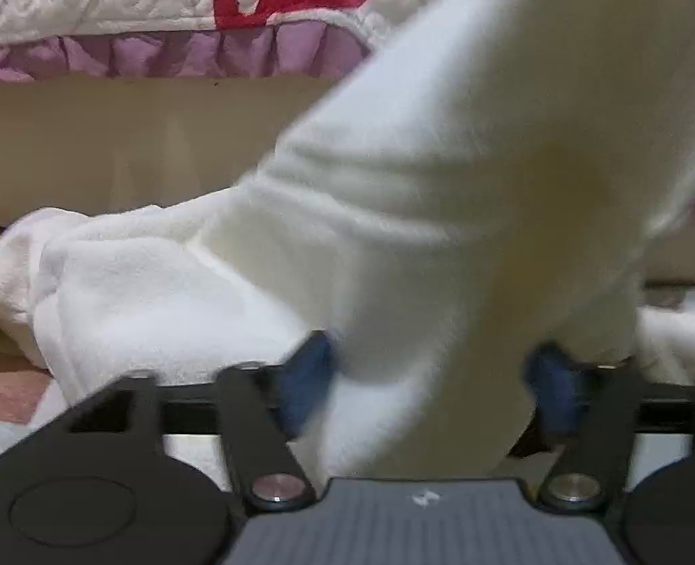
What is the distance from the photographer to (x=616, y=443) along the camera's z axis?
0.068 m

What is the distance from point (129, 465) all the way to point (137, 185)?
492mm

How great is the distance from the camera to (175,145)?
0.482 meters

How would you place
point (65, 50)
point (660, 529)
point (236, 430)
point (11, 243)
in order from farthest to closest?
point (65, 50) → point (11, 243) → point (236, 430) → point (660, 529)

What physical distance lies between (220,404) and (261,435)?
1.3 cm

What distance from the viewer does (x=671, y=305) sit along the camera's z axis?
52.3cm

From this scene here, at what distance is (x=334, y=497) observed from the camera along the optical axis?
0.063 m

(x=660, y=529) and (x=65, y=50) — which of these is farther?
(x=65, y=50)

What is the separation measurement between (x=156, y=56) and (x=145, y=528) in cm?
47.6

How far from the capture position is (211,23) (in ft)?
1.369

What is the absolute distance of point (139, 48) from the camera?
422mm

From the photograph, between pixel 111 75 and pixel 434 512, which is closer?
pixel 434 512

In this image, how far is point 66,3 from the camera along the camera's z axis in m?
0.389

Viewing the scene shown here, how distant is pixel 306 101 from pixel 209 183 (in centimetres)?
13.1

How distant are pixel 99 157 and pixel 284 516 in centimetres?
52.4

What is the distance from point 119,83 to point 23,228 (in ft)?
0.680

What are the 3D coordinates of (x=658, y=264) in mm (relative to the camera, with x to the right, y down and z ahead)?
(400, -15, 563)

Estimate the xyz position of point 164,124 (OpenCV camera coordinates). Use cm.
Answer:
(-19.2, -15.4, 47.2)

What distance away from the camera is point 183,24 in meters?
0.418

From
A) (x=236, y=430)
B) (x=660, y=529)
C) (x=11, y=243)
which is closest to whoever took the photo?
(x=660, y=529)

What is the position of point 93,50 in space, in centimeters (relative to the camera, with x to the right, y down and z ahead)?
(-26.4, -21.8, 41.8)

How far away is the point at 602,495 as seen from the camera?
0.184ft
